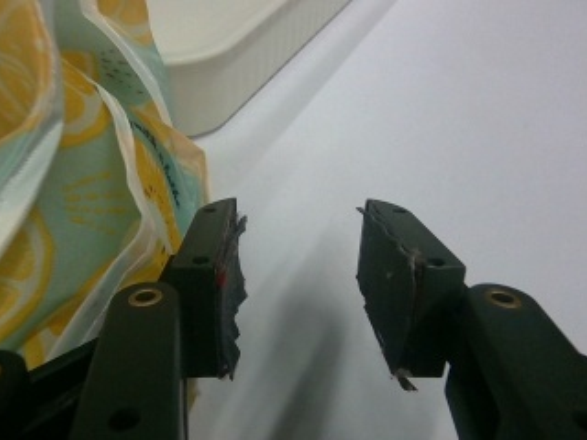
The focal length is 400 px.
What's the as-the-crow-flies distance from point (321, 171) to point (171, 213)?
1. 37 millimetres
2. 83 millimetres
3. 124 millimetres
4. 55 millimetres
2. 83 millimetres
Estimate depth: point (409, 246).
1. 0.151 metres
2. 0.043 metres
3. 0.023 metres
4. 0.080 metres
4. 0.080 metres
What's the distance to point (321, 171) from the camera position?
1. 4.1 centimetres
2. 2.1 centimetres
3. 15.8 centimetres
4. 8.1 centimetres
3. 15.8 centimetres
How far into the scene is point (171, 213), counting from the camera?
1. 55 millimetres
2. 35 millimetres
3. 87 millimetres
3. 87 millimetres
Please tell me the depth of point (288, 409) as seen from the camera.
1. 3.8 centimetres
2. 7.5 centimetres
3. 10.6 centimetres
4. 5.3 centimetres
3. 10.6 centimetres
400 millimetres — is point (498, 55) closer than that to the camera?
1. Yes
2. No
1. Yes
